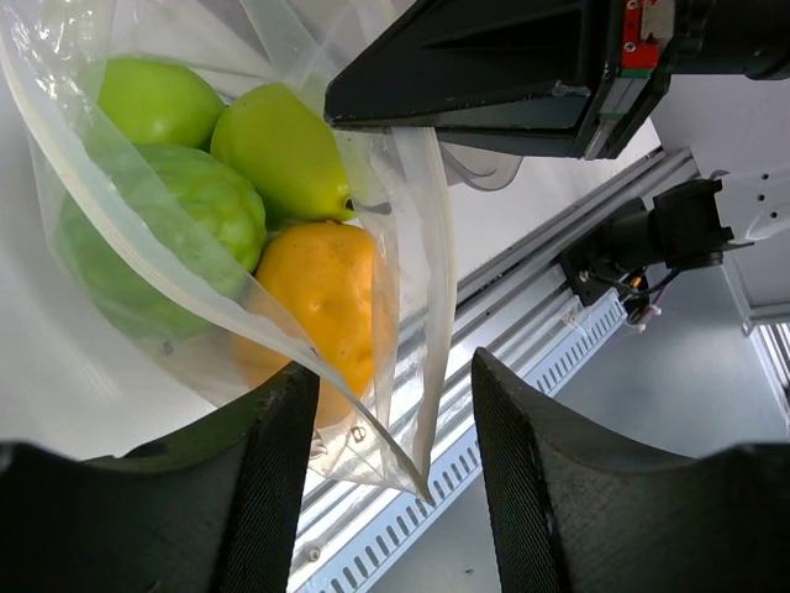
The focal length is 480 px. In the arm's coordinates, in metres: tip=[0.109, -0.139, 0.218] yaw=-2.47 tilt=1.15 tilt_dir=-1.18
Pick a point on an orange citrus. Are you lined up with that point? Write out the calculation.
Orange citrus: pixel (324, 295)
Where the gripper would land if it went straight down: (231, 371)
Offset right in the picture ~ -0.008 m (measured parallel to the ground, though from here the point appears right of the landing spot)
Offset up in the picture ~ 0.023 m
Picture right, in the arm's axes = (cos(yaw), sin(yaw)) = (cos(-2.47), sin(-2.47)) = (-0.783, -0.622)
Picture up, in the arm's axes = (-sin(yaw), cos(yaw)) = (0.622, -0.783)
Move = offset right * picture right + offset up * picture up = -0.008 * (-0.783, -0.622) + 0.023 * (0.622, -0.783) = (0.021, -0.013) m
Goal = tip + move = (0.109, -0.139) + (0.021, -0.013) = (0.130, -0.152) m
Length of the move = sqrt(0.021**2 + (-0.013)**2) = 0.025 m
Lined up (within 0.02 m)? 0.025 >= 0.02, so no
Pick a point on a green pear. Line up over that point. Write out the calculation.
Green pear: pixel (280, 151)
Where the gripper would land if it went straight down: (231, 371)
Offset right in the picture ~ -0.022 m (measured parallel to the ground, though from here the point appears right of the landing spot)
Offset up in the picture ~ 0.084 m
Picture right, in the arm's axes = (cos(yaw), sin(yaw)) = (cos(-2.47), sin(-2.47)) = (-0.783, -0.622)
Picture up, in the arm's axes = (-sin(yaw), cos(yaw)) = (0.622, -0.783)
Move = offset right * picture right + offset up * picture up = -0.022 * (-0.783, -0.622) + 0.084 * (0.622, -0.783) = (0.069, -0.052) m
Goal = tip + move = (0.109, -0.139) + (0.069, -0.052) = (0.178, -0.191) m
Length of the move = sqrt(0.069**2 + (-0.052)**2) = 0.086 m
Lined up to begin with (within 0.02 m)? 0.086 >= 0.02, so no
